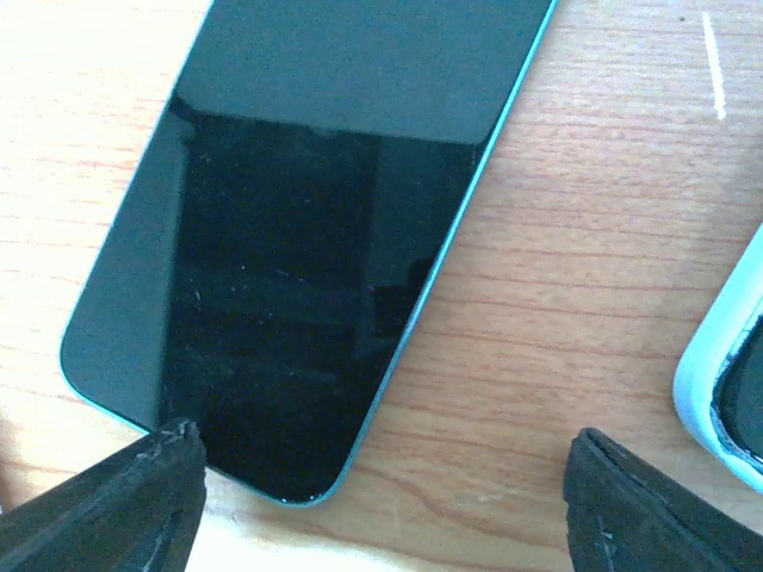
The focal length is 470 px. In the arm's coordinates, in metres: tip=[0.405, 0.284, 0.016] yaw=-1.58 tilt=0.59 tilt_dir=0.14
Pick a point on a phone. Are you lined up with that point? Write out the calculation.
Phone: at (268, 262)
Going straight down, the gripper lands at: (391, 434)
Offset right in the image ≈ -0.026 m
Offset up in the image ≈ 0.038 m
Image right, in the arm's axes = (cos(yaw), sin(yaw)) = (cos(-1.58), sin(-1.58)) = (-0.009, -1.000)
Image up, in the arm's axes = (-sin(yaw), cos(yaw)) = (1.000, -0.009)
Move = offset right × image right + offset up × image up = -0.026 × (-0.009, -1.000) + 0.038 × (1.000, -0.009) = (0.038, 0.026) m
New position = tip + move = (0.405, 0.284) + (0.038, 0.026) = (0.443, 0.310) m
Length of the move = √(0.038² + 0.026²) = 0.046 m
Lined up (within 0.02 m)? 0.046 ≥ 0.02, so no
